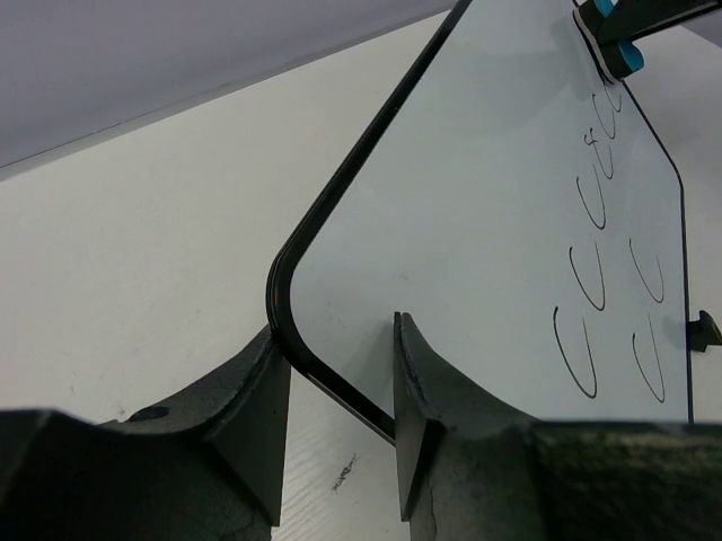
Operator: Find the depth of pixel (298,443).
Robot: 31.1 cm.
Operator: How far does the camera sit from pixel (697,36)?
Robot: 59.2 cm.
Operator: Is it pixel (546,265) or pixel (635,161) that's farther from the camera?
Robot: Pixel (635,161).
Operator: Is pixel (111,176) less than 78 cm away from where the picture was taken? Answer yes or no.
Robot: Yes.
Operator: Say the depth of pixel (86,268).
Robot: 38.1 cm.
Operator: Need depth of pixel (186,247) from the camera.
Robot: 39.5 cm.
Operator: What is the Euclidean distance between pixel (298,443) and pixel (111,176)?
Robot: 32.3 cm.
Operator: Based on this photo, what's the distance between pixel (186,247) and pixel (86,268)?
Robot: 8.6 cm.
